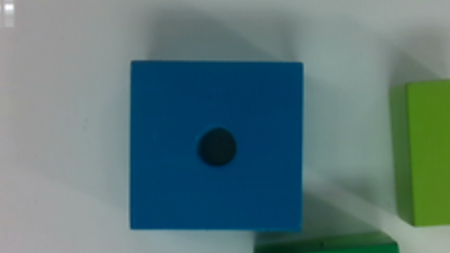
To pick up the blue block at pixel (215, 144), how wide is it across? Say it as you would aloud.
Sixty-nine millimetres

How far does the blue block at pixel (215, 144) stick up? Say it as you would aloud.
Twenty-nine millimetres

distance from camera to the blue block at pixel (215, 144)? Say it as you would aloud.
Two hundred sixty-one millimetres

